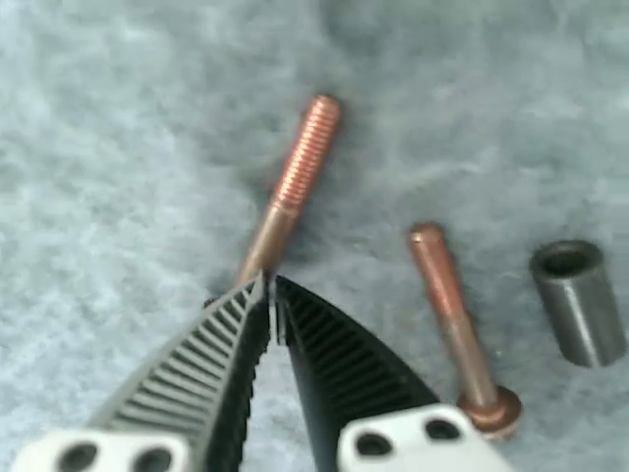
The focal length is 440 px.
how far away is point (581, 199) from the camera in this shot
[mm] Number only. -> 124
what depth is point (552, 448) at
[mm] Number only. -> 158
Estimate how far from the lens point (504, 352) is. [mm] Number only. -> 143
What is the depth value of point (222, 178)? [mm] Number only. -> 122
Is point (369, 394) or point (1, 126) the nearer one? -> point (369, 394)
Range to point (77, 86)? [mm] Number only. -> 114
how far away is point (1, 126) from point (581, 199)
[mm] Number only. -> 159
